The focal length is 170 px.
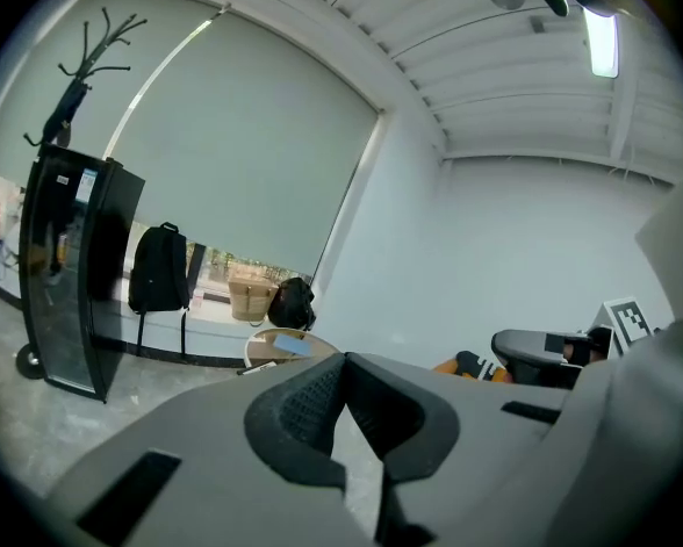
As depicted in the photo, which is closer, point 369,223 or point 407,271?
point 369,223

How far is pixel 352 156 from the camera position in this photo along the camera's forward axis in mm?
1466

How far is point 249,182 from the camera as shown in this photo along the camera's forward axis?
3.503 feet

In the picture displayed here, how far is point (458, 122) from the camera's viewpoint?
146.4cm

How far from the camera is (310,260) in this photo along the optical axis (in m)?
1.544

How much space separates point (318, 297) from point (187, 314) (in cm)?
98.6

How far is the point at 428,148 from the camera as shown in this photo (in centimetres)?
175.6

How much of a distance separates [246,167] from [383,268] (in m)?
1.510

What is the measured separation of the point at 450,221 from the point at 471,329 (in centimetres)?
126.6

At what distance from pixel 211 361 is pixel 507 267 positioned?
2685 millimetres

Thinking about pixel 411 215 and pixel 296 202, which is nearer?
pixel 296 202

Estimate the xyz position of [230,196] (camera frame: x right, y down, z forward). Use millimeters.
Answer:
(-761, -520, 1028)

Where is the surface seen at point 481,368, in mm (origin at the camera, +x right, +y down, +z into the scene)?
(1261, 878, 1234)

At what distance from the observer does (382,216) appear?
63.00 inches

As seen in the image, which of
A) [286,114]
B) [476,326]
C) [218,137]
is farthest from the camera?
[476,326]

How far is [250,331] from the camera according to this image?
1.149 metres

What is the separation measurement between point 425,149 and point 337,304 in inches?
82.09

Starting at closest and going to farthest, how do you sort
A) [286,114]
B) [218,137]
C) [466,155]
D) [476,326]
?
[218,137] → [286,114] → [476,326] → [466,155]

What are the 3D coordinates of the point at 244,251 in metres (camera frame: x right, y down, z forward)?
(-0.714, -0.159, 1.196)

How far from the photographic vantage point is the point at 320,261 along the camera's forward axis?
1.601 meters

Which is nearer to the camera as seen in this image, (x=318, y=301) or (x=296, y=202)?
(x=296, y=202)

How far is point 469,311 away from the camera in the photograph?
155.0 cm

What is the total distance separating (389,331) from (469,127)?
9.165 feet
